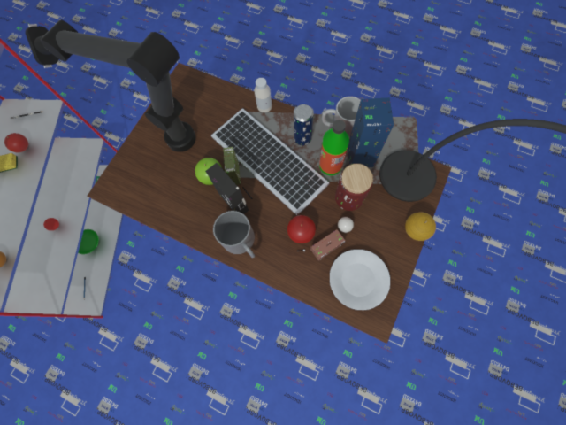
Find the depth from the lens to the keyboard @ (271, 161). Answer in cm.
97.3 centimetres
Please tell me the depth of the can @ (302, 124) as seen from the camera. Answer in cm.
89.2 centimetres
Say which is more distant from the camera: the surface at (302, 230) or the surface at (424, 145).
The surface at (424, 145)
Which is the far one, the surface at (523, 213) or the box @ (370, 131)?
The surface at (523, 213)
